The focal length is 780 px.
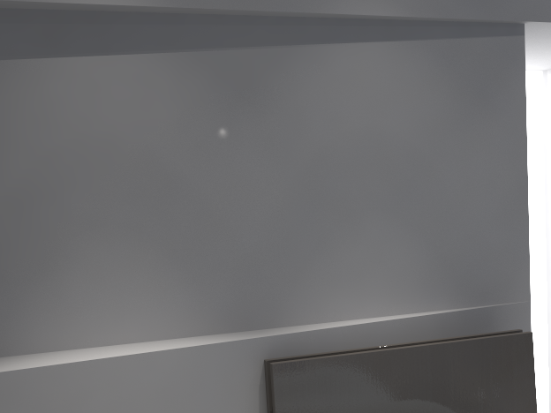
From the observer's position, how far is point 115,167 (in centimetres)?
259

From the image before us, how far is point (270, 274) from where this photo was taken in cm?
278

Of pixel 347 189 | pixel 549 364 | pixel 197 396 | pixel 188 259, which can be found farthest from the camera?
pixel 549 364

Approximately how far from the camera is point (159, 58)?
2648mm

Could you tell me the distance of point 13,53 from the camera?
2.49 m

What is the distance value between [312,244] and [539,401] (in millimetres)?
2777

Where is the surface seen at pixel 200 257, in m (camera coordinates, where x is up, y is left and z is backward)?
(-0.18, 0.26, -2.69)

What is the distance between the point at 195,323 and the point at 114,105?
784 mm

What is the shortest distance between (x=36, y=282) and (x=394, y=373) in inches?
49.0

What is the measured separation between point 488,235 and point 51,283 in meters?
1.67

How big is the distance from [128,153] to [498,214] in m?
1.47

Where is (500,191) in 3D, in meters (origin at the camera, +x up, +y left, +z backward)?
(0.06, -0.88, -3.11)

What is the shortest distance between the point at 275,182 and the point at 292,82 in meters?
0.36

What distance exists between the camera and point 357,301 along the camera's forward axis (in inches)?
114

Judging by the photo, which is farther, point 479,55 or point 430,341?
point 479,55

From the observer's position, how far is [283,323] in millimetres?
2794

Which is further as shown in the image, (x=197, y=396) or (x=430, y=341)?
(x=430, y=341)

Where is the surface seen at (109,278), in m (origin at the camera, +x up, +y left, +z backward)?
(-0.24, 0.55, -2.59)

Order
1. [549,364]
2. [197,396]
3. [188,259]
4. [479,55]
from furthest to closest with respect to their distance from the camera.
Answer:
[549,364] > [479,55] > [188,259] > [197,396]

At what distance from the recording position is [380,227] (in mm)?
2928

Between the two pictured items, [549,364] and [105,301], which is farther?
[549,364]

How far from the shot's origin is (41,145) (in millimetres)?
2514

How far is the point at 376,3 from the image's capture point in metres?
2.86
